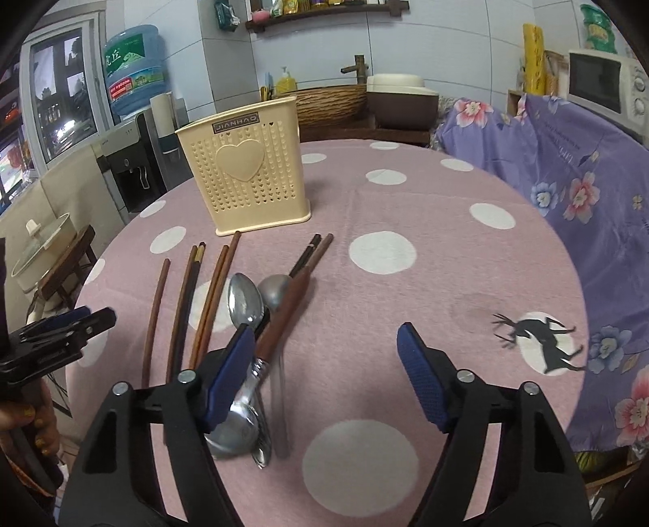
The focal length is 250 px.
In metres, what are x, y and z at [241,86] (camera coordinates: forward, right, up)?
(0.909, -0.390, 0.818)

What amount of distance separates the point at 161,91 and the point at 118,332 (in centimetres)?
100.4

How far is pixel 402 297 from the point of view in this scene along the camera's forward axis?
208mm

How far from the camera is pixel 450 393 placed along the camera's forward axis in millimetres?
66

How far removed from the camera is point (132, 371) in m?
0.168

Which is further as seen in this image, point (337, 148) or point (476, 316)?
point (337, 148)

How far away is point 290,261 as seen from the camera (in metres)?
0.261

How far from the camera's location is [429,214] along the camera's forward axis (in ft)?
0.989

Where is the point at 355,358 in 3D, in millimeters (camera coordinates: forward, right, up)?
(172, 22, -70)

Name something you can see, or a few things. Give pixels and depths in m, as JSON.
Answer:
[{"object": "cream holder", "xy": [247, 178], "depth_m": 0.268}]

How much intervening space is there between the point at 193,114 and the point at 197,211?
763mm

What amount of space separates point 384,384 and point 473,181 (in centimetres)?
38.5

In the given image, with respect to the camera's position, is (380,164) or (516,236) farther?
(380,164)

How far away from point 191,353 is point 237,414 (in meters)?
0.079

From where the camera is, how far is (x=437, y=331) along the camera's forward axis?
17.8 centimetres

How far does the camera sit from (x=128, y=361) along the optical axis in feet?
0.576

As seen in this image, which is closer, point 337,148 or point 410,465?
point 410,465

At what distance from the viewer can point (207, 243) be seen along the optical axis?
0.308 m
